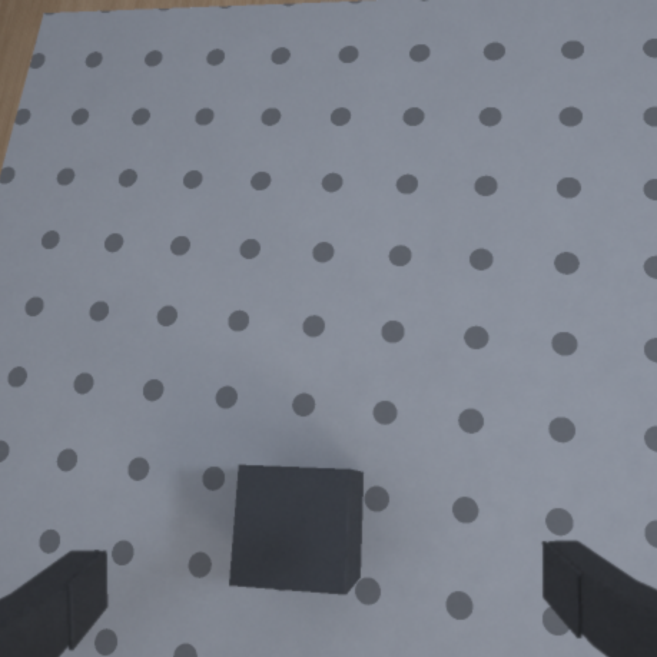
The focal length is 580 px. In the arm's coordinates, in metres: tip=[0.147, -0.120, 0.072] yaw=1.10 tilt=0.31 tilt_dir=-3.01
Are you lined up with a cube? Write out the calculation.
Cube: pixel (298, 528)
Spot straight below the gripper: (381, 529)
Offset right in the picture ≈ -0.030 m
Offset up in the picture ≈ 0.004 m
Picture right, in the arm's axes = (cos(yaw), sin(yaw)) = (cos(1.10), sin(1.10)) = (0.454, 0.891)
Picture up, in the arm's axes = (-sin(yaw), cos(yaw)) = (-0.891, 0.454)
Move = offset right · picture right + offset up · picture up = -0.030 · (0.454, 0.891) + 0.004 · (-0.891, 0.454) = (-0.017, -0.025) m
Target = tip + move = (0.147, -0.120) + (-0.017, -0.025) = (0.130, -0.145) m
Distance to move = √((-0.017)² + (-0.025)²) = 0.030 m
Lined up (within 0.02 m)? 0.030 ≥ 0.02, so no
